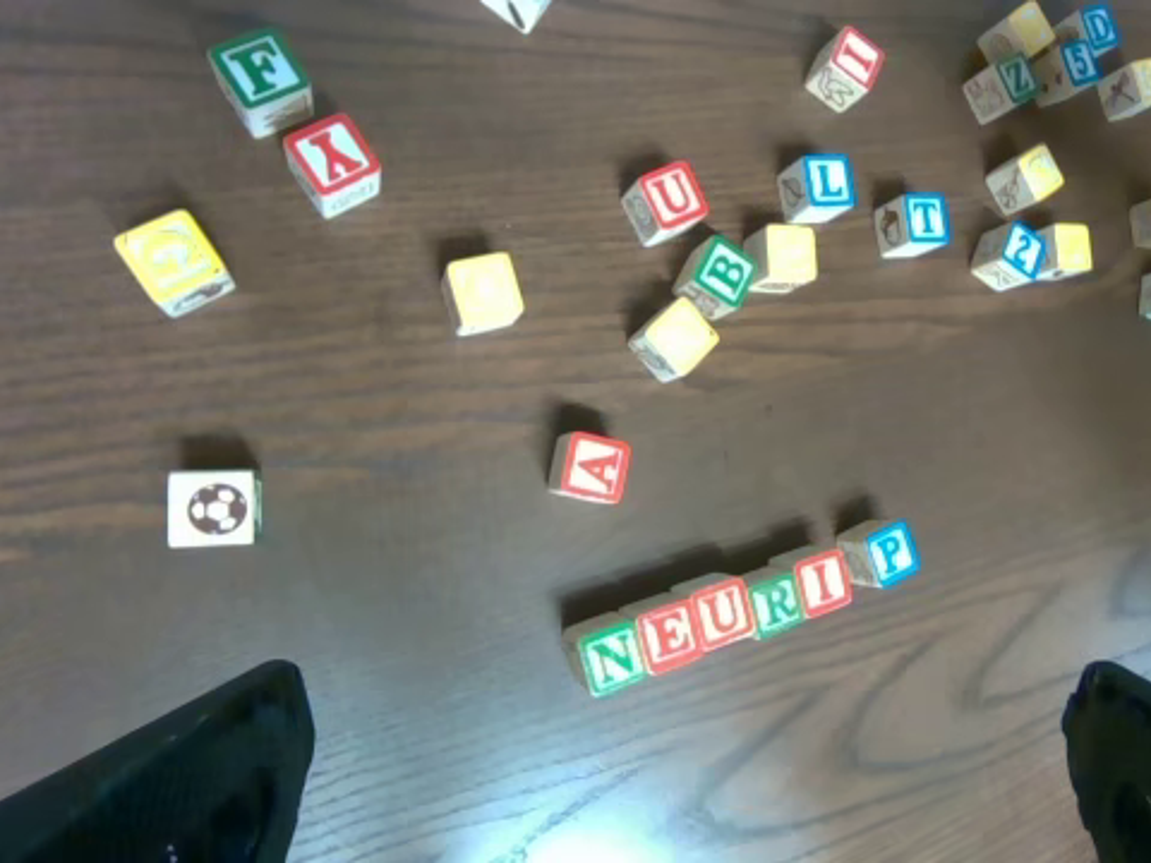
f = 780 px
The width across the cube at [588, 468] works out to 37 mm.
